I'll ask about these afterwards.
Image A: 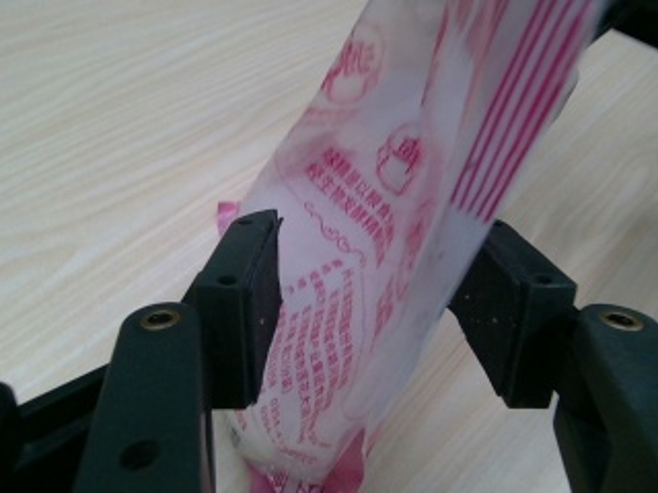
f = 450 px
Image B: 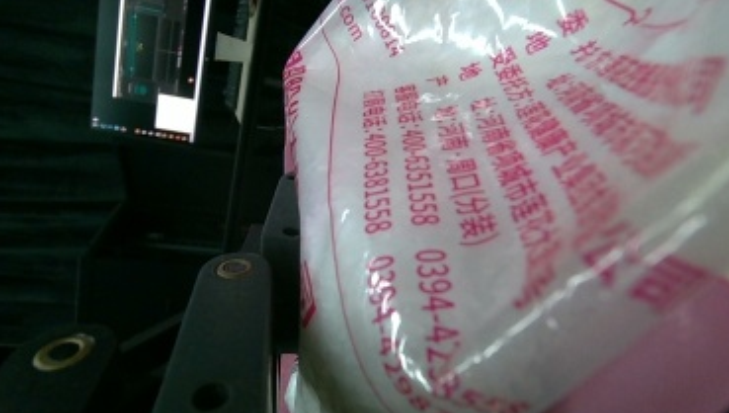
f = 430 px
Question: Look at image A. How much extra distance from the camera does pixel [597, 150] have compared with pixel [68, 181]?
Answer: How much farther pixel [597, 150] is than pixel [68, 181] from the camera: 7.1 centimeters.

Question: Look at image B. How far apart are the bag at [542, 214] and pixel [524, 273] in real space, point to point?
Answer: From the bag at [542, 214] to pixel [524, 273] it is 1.1 centimeters.

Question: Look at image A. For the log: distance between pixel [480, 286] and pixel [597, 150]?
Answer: The 3D distance between pixel [480, 286] and pixel [597, 150] comes to 27.9 centimeters.

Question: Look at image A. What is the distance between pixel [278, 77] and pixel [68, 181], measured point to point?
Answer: The direct distance between pixel [278, 77] and pixel [68, 181] works out to 15.6 centimeters.

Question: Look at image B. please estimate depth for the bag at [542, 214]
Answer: The depth at the bag at [542, 214] is 6.7 centimeters.

